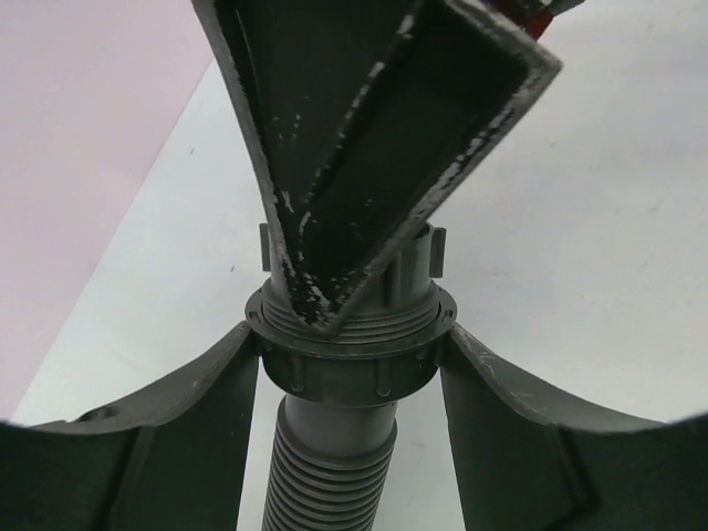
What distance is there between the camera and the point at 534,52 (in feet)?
0.220

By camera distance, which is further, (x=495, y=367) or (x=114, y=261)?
(x=114, y=261)

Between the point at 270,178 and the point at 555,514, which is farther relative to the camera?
the point at 270,178

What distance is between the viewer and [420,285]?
0.423 ft

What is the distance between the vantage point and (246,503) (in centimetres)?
32.4

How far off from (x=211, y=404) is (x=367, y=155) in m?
0.063

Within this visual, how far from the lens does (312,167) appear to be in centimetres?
9.5

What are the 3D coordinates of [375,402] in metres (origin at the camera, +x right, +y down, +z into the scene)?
(0.005, 0.040, 0.130)

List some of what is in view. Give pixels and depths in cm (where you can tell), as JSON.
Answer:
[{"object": "black corrugated hose", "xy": [330, 470], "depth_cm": 14.2}, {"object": "small black ring nut", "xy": [426, 258]}]

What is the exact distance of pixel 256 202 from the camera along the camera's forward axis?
0.456m

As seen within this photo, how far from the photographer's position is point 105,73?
50.5cm

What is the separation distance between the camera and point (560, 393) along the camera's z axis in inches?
3.39

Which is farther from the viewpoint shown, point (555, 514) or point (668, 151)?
point (668, 151)

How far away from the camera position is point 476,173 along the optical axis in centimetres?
35.4

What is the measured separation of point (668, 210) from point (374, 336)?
0.260 metres

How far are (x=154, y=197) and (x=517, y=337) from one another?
463 mm

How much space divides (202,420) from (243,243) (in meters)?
0.365

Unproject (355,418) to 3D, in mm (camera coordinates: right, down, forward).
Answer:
(-1, 48, 137)
